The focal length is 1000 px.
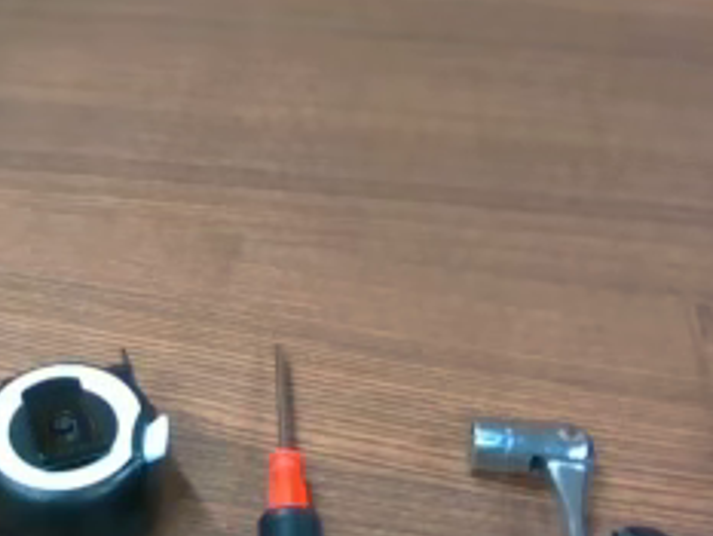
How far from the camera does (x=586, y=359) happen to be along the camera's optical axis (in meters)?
0.36

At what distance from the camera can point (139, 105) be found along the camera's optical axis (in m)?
0.46

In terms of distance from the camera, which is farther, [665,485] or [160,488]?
[665,485]

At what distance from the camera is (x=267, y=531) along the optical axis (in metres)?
0.27

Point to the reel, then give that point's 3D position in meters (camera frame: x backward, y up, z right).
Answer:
(65,464), at (-0.257, -0.052, -0.077)

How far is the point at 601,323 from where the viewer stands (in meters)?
0.37

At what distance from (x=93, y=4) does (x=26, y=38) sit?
50 millimetres

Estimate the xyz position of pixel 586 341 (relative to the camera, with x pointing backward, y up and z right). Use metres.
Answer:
(-0.365, -0.024, 0.075)

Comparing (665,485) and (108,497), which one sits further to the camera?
(665,485)

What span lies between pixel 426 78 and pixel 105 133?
15.9cm

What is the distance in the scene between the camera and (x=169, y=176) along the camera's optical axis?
0.42m

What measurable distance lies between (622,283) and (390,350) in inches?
3.77

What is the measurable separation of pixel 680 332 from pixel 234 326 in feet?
0.50

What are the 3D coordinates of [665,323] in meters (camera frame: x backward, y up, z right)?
(-0.376, -0.018, 0.103)

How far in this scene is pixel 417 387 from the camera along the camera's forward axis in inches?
13.32

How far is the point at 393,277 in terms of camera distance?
380 millimetres

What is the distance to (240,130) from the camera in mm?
449

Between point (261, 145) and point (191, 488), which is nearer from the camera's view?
point (191, 488)
